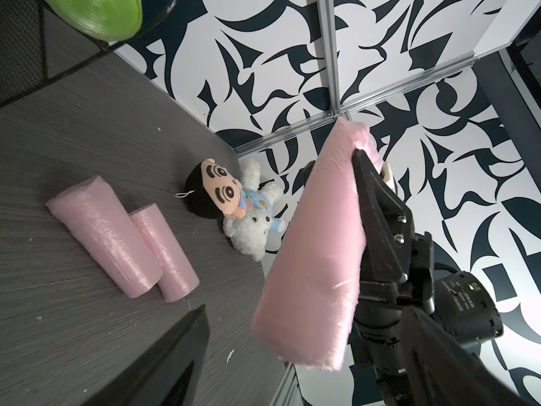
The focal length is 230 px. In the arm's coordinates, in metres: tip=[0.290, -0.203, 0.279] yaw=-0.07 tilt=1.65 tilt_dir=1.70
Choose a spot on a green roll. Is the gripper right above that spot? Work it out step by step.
Green roll: at (110, 20)
Where the gripper would land: (300, 323)
Gap right in the picture ≈ -0.177 m
Gap up in the picture ≈ 0.094 m
Picture right, in the arm's axes = (cos(yaw), sin(yaw)) = (cos(-0.07), sin(-0.07)) = (0.998, -0.070)
Picture up, in the arm's axes = (-sin(yaw), cos(yaw)) = (0.070, 0.998)
Move = gap right × picture right + gap up × picture up = -0.177 × (0.998, -0.070) + 0.094 × (0.070, 0.998) = (-0.170, 0.106) m
Goal = tip + move = (0.290, -0.203) + (-0.170, 0.106) = (0.120, -0.097) m
Length of the move = √((-0.170)² + 0.106²) = 0.200 m
Lined up (within 0.02 m)? 0.200 ≥ 0.02, so no
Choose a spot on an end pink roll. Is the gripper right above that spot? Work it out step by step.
End pink roll: at (177, 282)
Where the gripper would land: (300, 323)
Gap right in the picture ≈ 0.056 m (measured parallel to the ground, though from here the point appears left of the landing spot)
Gap up in the picture ≈ 0.220 m
Picture right, in the arm's axes = (cos(yaw), sin(yaw)) = (cos(-0.07), sin(-0.07)) = (0.998, -0.070)
Picture up, in the arm's axes = (-sin(yaw), cos(yaw)) = (0.070, 0.998)
Move = gap right × picture right + gap up × picture up = 0.056 × (0.998, -0.070) + 0.220 × (0.070, 0.998) = (0.071, 0.216) m
Goal = tip + move = (0.290, -0.203) + (0.071, 0.216) = (0.361, 0.013) m
Length of the move = √(0.071² + 0.216²) = 0.227 m
Lined up (within 0.02 m)? 0.227 ≥ 0.02, so no
